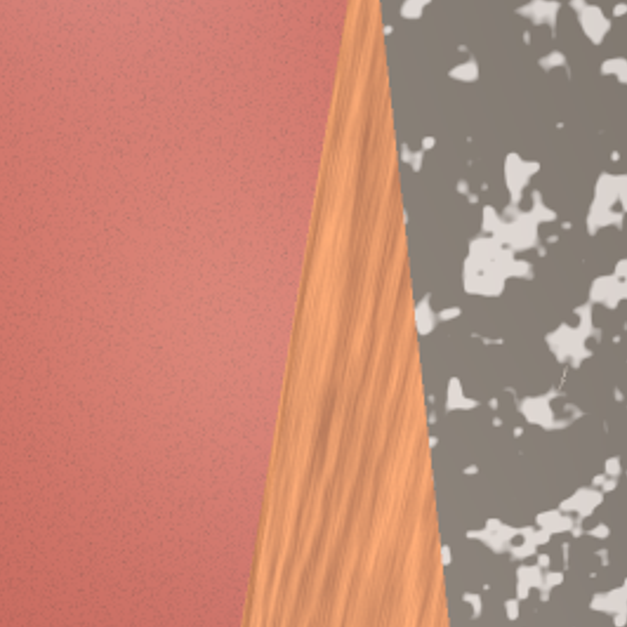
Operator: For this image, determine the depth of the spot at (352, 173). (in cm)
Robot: About 29.2 centimetres.
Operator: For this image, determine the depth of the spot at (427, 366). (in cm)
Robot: About 30.1 centimetres.
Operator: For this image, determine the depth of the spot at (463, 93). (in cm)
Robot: About 28.7 centimetres.
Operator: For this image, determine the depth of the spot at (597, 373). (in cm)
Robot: About 30.0 centimetres.
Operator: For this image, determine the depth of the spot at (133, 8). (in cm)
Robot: About 88.8 centimetres.
